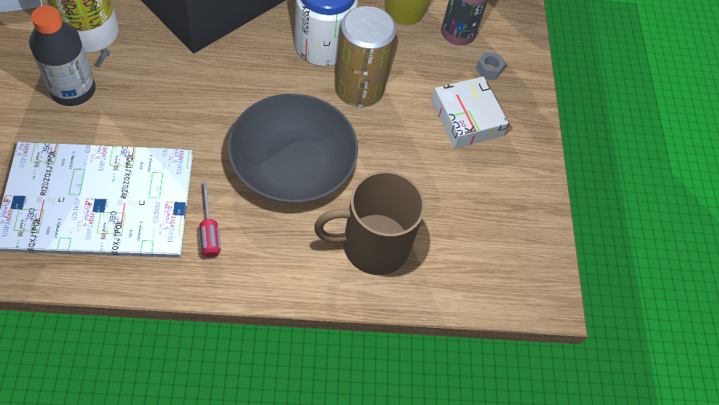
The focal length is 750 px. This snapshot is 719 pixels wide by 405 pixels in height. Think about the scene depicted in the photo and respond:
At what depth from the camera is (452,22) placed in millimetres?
1018

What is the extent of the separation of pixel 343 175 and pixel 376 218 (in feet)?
0.215

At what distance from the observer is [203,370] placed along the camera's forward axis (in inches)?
56.11

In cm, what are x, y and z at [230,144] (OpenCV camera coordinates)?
(-15.2, -6.9, 88.7)

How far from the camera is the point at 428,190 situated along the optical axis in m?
0.927

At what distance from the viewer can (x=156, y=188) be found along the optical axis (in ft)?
2.888

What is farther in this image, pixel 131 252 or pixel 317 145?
pixel 317 145

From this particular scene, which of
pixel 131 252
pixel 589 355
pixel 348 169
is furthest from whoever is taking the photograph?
pixel 589 355

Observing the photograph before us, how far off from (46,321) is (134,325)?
0.165m

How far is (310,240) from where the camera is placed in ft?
2.877

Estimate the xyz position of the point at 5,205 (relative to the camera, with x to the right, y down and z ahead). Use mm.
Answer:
(-402, 3, 851)

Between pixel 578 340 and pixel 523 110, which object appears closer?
pixel 578 340

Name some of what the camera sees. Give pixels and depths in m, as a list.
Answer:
- bowl (293,148): 0.933 m
- can (364,55): 0.887 m
- nut (492,61): 1.030 m
- box (469,112): 0.956 m

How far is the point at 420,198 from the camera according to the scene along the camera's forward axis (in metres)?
0.804

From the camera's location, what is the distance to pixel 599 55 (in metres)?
1.919

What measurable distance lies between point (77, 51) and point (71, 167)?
136mm

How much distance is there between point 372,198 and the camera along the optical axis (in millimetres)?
861

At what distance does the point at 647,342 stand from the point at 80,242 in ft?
3.838
